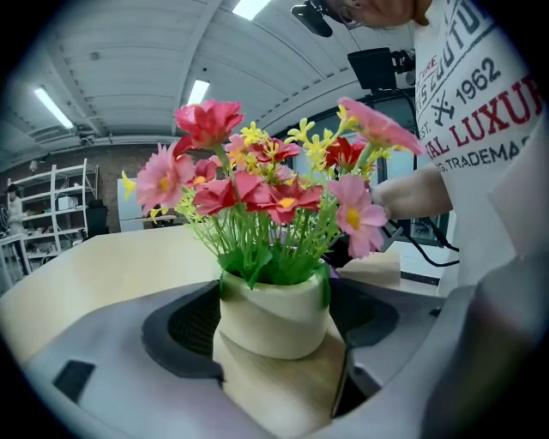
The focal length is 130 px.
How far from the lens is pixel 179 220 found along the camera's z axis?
2976 millimetres
